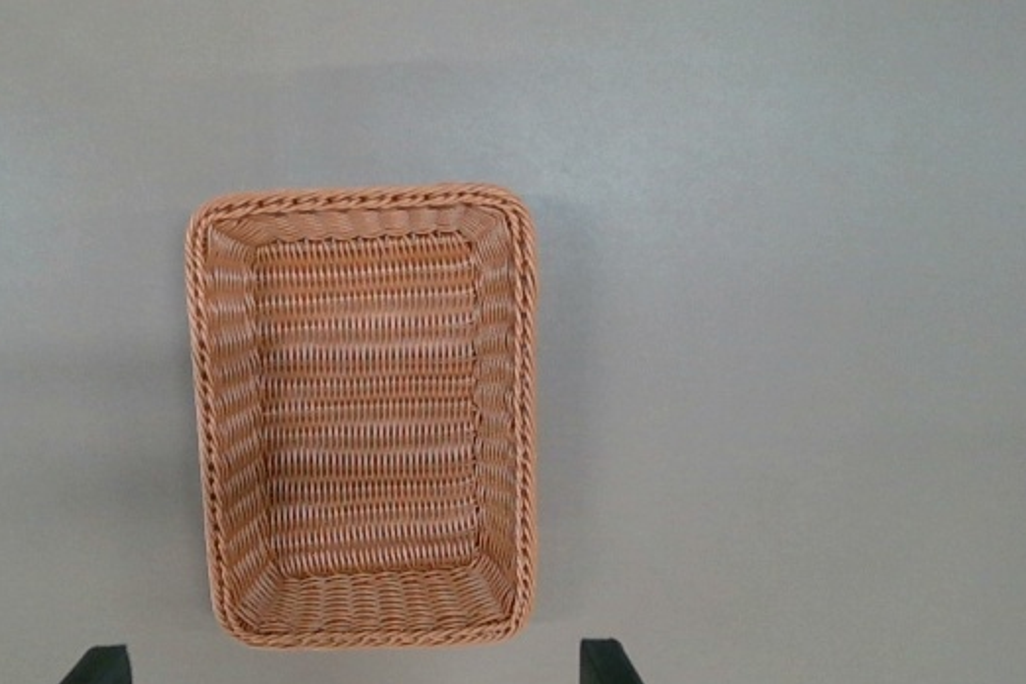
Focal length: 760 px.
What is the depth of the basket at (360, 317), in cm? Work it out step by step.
Real size ≈ 34.1 cm
Edges: (358, 190), (373, 646)
Apparent size = sqrt((373 - 358)^2 + (646 - 190)^2) = 456 px
Depth = focal length * real size / apparent size = 760 * 34.1 / 456 = 56.8 cm
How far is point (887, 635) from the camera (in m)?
0.634
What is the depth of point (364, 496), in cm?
62.6
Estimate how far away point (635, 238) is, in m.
0.585
